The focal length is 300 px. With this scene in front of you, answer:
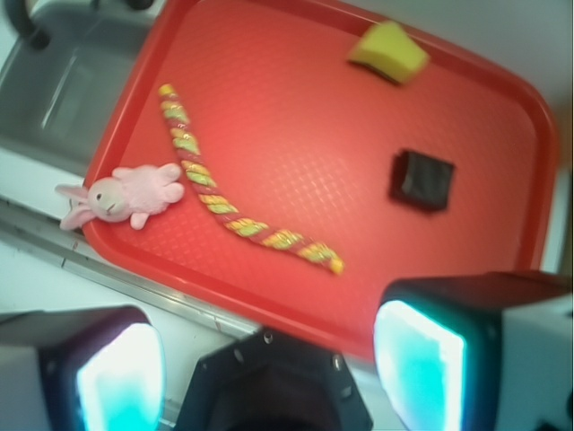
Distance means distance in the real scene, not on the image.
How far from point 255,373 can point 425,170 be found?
0.215 meters

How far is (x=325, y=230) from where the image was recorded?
0.259 m

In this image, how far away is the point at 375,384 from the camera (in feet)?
0.813

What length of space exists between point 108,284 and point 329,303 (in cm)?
19.1

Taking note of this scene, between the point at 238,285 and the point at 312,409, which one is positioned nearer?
the point at 312,409

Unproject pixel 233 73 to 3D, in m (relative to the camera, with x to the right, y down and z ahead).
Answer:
(-0.036, -0.137, 0.272)

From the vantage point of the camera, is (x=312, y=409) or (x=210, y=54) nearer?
(x=312, y=409)

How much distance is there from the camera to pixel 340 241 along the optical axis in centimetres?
25.8

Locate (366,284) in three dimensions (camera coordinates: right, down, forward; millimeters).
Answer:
(81, 56, 255)

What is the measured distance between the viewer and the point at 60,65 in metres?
0.274

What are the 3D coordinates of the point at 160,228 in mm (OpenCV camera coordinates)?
(-99, 8, 258)

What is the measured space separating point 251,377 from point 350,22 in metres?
0.325

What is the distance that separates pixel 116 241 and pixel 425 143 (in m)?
0.293

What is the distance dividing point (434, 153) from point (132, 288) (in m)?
0.297

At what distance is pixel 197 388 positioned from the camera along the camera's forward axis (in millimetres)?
227

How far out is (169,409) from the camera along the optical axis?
0.797ft

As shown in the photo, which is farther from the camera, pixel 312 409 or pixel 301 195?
pixel 301 195

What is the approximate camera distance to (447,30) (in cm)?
27.0

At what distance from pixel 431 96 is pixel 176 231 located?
26.9 centimetres

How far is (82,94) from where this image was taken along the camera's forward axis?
27.2 cm

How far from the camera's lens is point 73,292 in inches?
9.85
